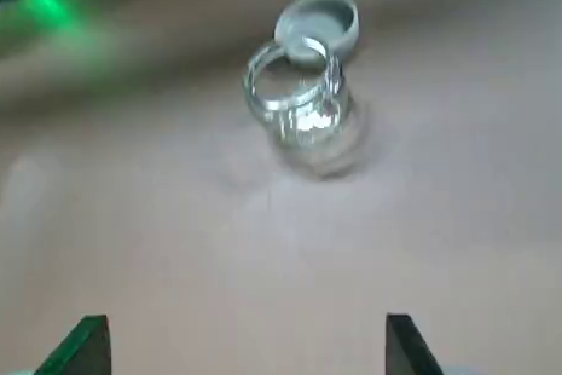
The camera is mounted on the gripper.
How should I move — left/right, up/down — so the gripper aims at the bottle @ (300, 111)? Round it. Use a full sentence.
Aiming the tool tip at the bottle @ (300, 111) without moving forward requires 3 centimetres right and 6 centimetres up.

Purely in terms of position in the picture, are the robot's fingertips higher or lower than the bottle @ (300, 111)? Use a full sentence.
In the picture, the robot's fingertips appear lower than the bottle @ (300, 111).

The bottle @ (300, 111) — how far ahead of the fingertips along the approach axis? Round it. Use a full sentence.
The approach-axis offset between the TCP and the bottle @ (300, 111) is 24 centimetres.

